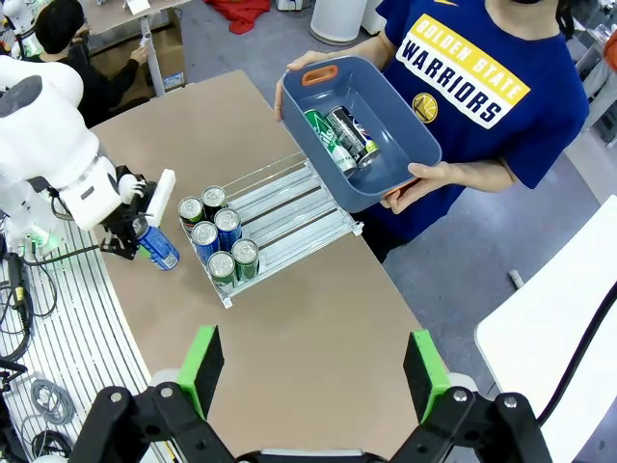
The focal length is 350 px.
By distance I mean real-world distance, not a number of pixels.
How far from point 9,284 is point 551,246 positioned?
2921 mm

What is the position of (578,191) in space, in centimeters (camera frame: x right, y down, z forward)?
(233.5, -41.6, 230.9)

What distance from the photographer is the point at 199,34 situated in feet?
7.680

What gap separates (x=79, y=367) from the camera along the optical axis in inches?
29.55

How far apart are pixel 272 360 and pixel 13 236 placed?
84.1 cm

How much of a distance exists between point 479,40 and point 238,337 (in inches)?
29.88

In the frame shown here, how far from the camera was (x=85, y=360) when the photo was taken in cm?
76.3

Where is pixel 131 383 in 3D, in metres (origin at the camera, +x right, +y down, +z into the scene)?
(-0.451, 0.369, 0.761)

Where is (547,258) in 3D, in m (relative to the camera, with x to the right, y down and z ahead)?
(1.647, 0.124, 1.983)

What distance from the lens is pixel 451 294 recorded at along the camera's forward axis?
1.810m

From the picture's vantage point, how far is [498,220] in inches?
80.79

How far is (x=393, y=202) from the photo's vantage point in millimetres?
581

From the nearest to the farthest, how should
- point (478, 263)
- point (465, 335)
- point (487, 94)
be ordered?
point (487, 94)
point (465, 335)
point (478, 263)

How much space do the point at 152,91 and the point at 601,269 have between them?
2536 millimetres

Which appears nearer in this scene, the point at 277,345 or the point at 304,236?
the point at 277,345

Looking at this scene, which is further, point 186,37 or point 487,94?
point 186,37

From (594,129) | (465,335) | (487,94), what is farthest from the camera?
(594,129)

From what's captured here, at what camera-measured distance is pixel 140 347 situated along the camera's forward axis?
2.242 ft

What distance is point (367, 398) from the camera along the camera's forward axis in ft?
2.310

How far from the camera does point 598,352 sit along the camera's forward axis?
83.0 centimetres

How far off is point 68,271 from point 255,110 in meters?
0.736

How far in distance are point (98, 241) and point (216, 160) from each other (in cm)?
37.7
